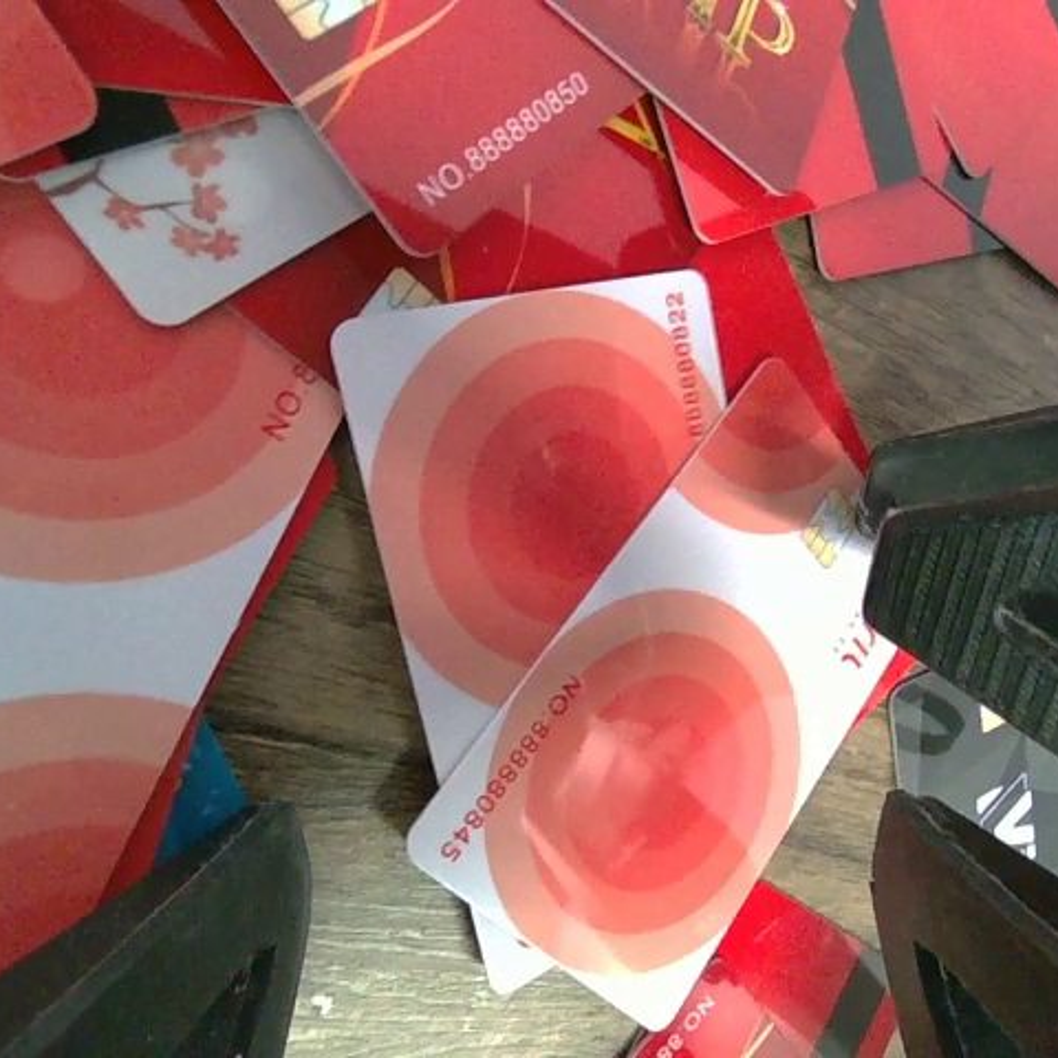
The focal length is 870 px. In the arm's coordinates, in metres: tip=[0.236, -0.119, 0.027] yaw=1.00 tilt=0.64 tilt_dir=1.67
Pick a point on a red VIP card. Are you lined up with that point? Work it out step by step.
Red VIP card: pixel (441, 100)
Where the gripper would land if lowered straight down: (521, 801)
Error right in the image ≈ -0.012 m
Error up in the image ≈ 0.083 m
Image right, in the arm's axes = (cos(yaw), sin(yaw)) = (cos(1.00), sin(1.00)) = (0.540, 0.841)
Image up, in the arm's axes = (-sin(yaw), cos(yaw)) = (-0.841, 0.540)
Move = error right · image right + error up · image up = -0.012 · (0.540, 0.841) + 0.083 · (-0.841, 0.540) = (-0.076, 0.035) m
Target = tip + move = (0.236, -0.119) + (-0.076, 0.035) = (0.160, -0.084) m
Length of the move = √((-0.076)² + 0.035²) = 0.084 m
Lined up (within 0.02 m)? 0.084 ≥ 0.02, so no
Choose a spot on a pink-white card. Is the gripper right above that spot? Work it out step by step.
Pink-white card: pixel (613, 816)
Where the gripper would land if lowered straight down: (521, 801)
Error right in the image ≈ 0.014 m
Error up in the image ≈ -0.004 m
Image right, in the arm's axes = (cos(yaw), sin(yaw)) = (cos(1.00), sin(1.00)) = (0.540, 0.841)
Image up, in the arm's axes = (-sin(yaw), cos(yaw)) = (-0.841, 0.540)
Move = error right · image right + error up · image up = 0.014 · (0.540, 0.841) + (-0.004) · (-0.841, 0.540) = (0.011, 0.010) m
Target = tip + move = (0.236, -0.119) + (0.011, 0.010) = (0.247, -0.109) m
Length of the move = √(0.011² + 0.010²) = 0.015 m
Lined up (within 0.02 m)? 0.015 < 0.02, so yes
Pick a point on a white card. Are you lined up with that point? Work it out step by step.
White card: pixel (192, 214)
Where the gripper would land if lowered straight down: (521, 801)
Error right in the image ≈ -0.037 m
Error up in the image ≈ 0.068 m
Image right, in the arm's axes = (cos(yaw), sin(yaw)) = (cos(1.00), sin(1.00)) = (0.540, 0.841)
Image up, in the arm's axes = (-sin(yaw), cos(yaw)) = (-0.841, 0.540)
Move = error right · image right + error up · image up = -0.037 · (0.540, 0.841) + 0.068 · (-0.841, 0.540) = (-0.077, 0.006) m
Target = tip + move = (0.236, -0.119) + (-0.077, 0.006) = (0.159, -0.113) m
Length of the move = √((-0.077)² + 0.006²) = 0.077 m
Lined up (within 0.02 m)? 0.077 ≥ 0.02, so no
